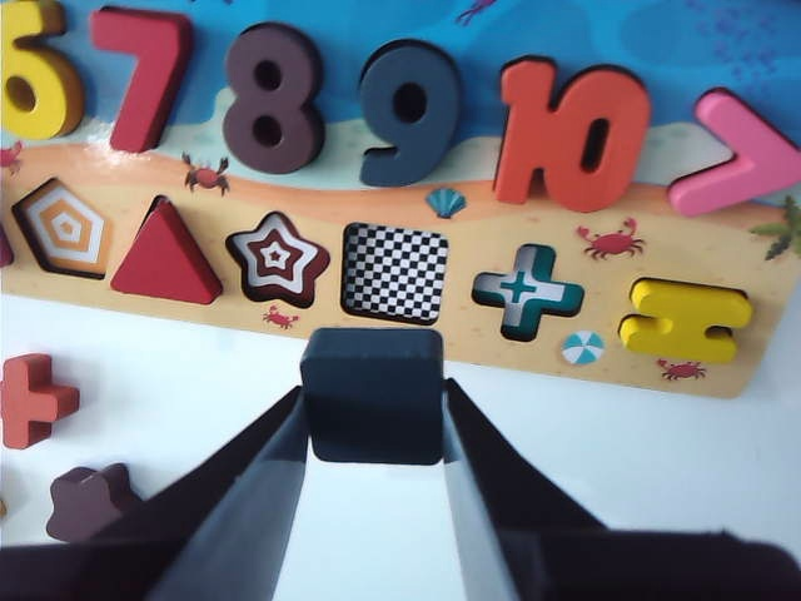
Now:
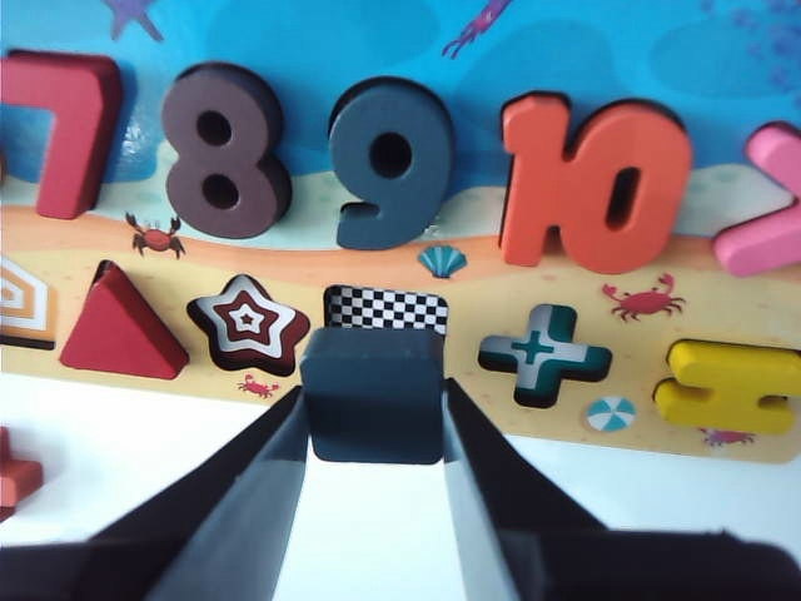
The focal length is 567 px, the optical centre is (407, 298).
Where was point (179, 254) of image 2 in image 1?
[224, 192]
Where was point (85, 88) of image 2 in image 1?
[165, 37]
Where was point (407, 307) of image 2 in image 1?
[413, 247]
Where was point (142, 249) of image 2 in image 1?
[193, 186]
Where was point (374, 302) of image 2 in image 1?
[386, 242]
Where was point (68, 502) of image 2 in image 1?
[96, 426]
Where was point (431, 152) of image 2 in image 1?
[442, 101]
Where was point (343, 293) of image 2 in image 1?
[360, 233]
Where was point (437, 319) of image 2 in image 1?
[438, 259]
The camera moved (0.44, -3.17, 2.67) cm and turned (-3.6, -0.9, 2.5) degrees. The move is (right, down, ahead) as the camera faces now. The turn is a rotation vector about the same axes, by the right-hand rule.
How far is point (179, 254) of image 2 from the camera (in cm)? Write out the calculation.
In image 1: (224, 192)
Lens distortion: small
Without the rotation = (224, 192) rotated by (3.6, 0.9, -2.5) degrees = (226, 163)
Parallax in y = 163 - 254 = -91 px
Pixels from centre = 163 - 298 = -135 px
Depth = (focal length · move down - pixels from centre · move ahead) / parallax = (567 · (-3.17) - (-135) · 2.67) / (-91) = (-1797.39 - (-360.45)) / (-91) = -1436.94 / (-91) = 15.8 cm
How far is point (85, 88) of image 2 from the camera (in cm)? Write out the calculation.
In image 1: (165, 37)
Lens distortion: small
Without the rotation = (165, 37) rotated by (3.6, 0.9, -2.5) degrees = (156, 6)
Parallax in y = 6 - 88 = -82 px
Pixels from centre = 6 - 298 = -292 px
Depth = (focal length · move down - pixels from centre · move ahead) / parallax = (567 · (-3.17) - (-292) · 2.67) / (-82) = (-1797.39 - (-779.64)) / (-82) = -1017.75 / (-82) = 12.4 cm
